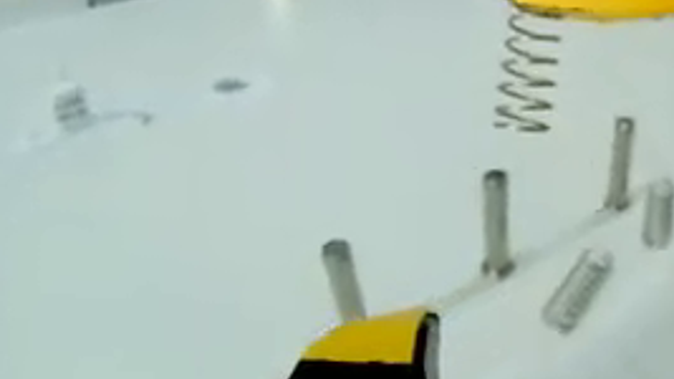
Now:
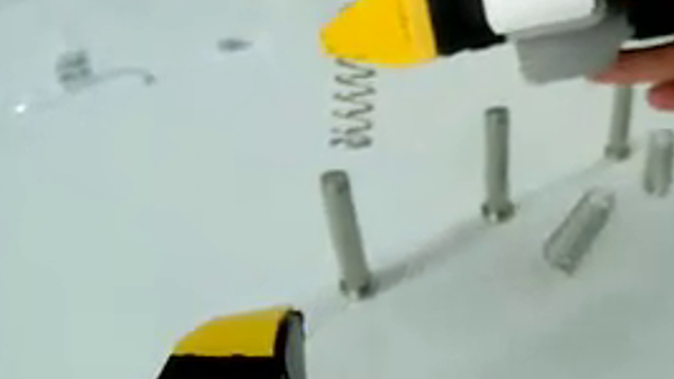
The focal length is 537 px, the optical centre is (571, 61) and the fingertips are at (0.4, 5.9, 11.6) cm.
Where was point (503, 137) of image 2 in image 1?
[502, 199]
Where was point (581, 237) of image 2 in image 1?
[581, 296]
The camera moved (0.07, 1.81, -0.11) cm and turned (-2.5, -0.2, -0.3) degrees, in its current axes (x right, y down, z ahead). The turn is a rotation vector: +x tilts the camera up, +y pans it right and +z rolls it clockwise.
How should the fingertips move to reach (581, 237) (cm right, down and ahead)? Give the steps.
Match in image 1: (581, 296)
Lens distortion: too large to triangulate
Depth by eye ≈ 23.8 cm
Right of the camera ≈ 0.5 cm
Down from the camera ≈ 8.1 cm
Offset = (right, down, depth) - fingertips = (0.5, 8.1, 23.8) - (0.4, 5.9, 11.6) = (0.1, 2.2, 12.2) cm
Is that point where the fingertips would close? no
